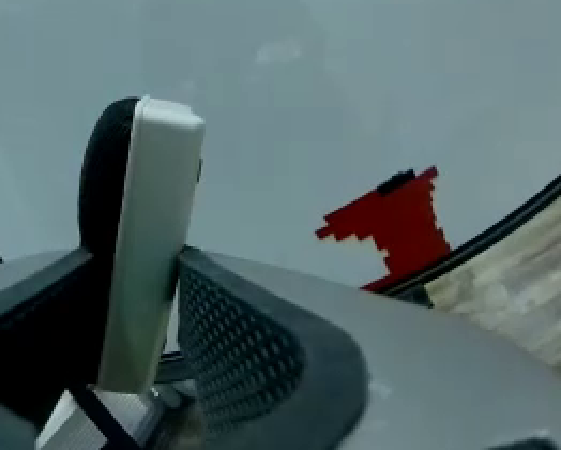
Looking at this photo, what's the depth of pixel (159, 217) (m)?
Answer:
Pixel (159, 217) sits about 0.10 m away.
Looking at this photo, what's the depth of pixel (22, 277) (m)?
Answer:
Pixel (22, 277) sits about 0.08 m away.
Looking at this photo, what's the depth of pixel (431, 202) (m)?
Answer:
Pixel (431, 202) sits about 0.31 m away.
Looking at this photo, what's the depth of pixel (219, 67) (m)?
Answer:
Pixel (219, 67) sits about 0.26 m away.
